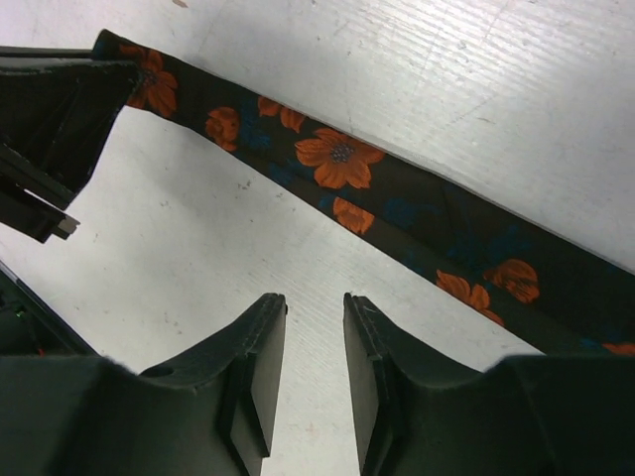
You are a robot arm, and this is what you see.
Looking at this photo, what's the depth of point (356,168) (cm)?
~19.7 cm
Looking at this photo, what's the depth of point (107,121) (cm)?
~20.3 cm
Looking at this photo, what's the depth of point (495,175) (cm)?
~17.2 cm
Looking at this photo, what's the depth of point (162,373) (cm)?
~6.9 cm
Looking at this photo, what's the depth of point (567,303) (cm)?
~16.6 cm
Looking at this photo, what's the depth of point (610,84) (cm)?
~14.4 cm
